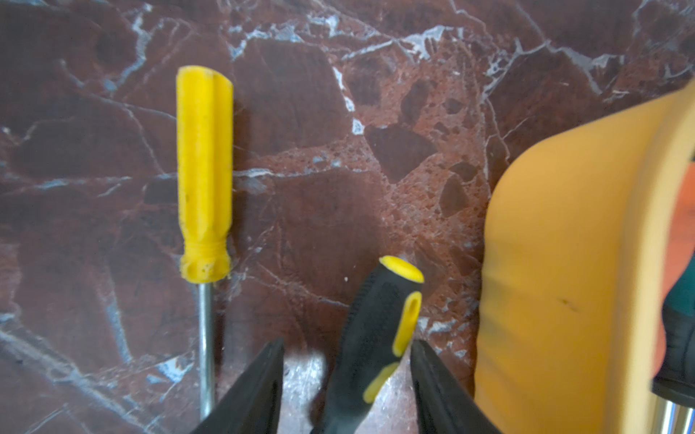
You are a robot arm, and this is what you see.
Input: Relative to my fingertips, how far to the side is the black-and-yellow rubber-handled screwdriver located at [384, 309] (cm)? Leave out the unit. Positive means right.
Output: 1.4
